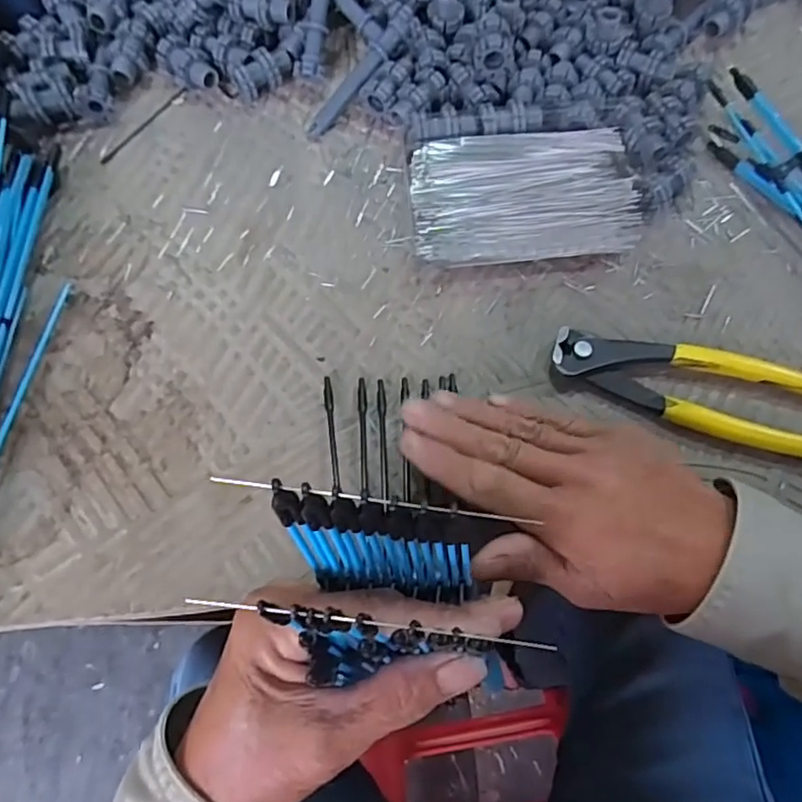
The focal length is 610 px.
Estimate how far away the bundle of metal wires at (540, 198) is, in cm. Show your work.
Opposite edges: (411, 214), (640, 193)
Actual span ~ 13.5 cm
Apparent span = sqrt((640 - 411)**2 + (214 - 193)**2) = 230 px
Depth = focal length * actual span / apparent span = 610 * 13.5 / 230 = 35.8 cm
